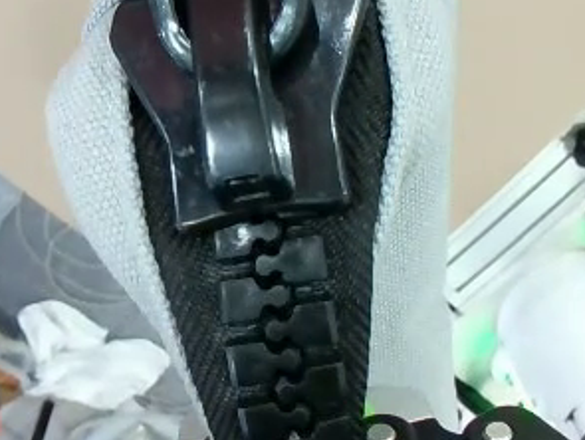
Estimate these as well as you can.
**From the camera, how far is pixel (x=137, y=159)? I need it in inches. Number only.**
3.6

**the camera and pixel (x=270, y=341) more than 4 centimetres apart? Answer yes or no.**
yes

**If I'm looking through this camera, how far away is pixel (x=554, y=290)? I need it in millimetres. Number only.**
626

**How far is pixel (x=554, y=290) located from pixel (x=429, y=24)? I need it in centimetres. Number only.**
57.9

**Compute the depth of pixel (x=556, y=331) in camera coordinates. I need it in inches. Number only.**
23.5

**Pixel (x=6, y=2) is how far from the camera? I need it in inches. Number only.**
14.8

